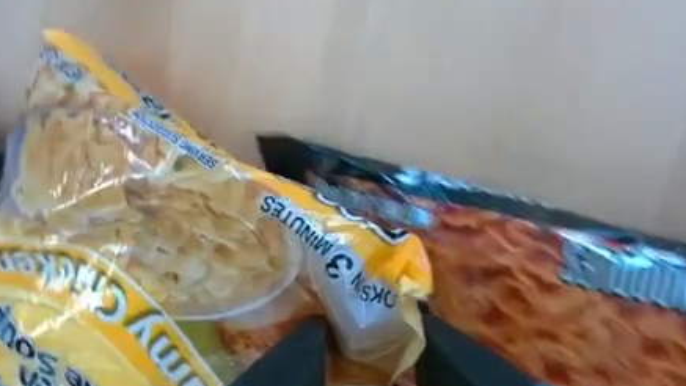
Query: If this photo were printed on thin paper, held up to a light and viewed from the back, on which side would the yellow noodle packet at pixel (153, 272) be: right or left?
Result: Right.
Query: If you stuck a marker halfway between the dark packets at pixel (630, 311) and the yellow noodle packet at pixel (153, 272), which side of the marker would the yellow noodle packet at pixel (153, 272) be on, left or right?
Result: Left.
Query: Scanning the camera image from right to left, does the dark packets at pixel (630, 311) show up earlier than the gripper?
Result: Yes.
